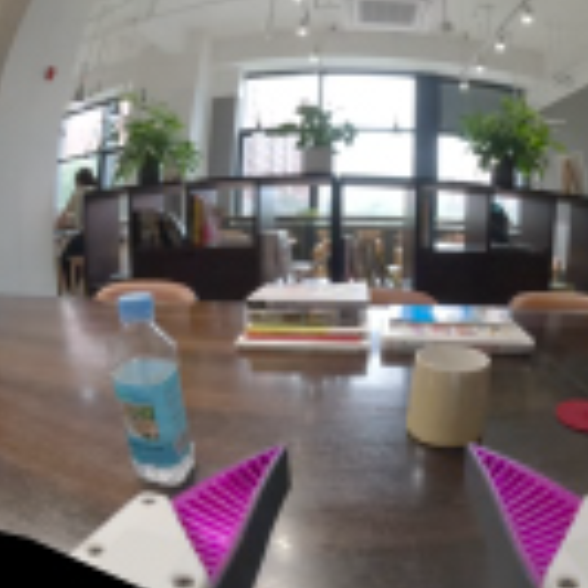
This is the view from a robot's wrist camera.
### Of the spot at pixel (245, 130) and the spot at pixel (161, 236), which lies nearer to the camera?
the spot at pixel (161, 236)

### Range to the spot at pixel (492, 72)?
4.8 m

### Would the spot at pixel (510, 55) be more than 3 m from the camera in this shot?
yes

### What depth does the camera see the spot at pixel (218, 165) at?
6.4 m

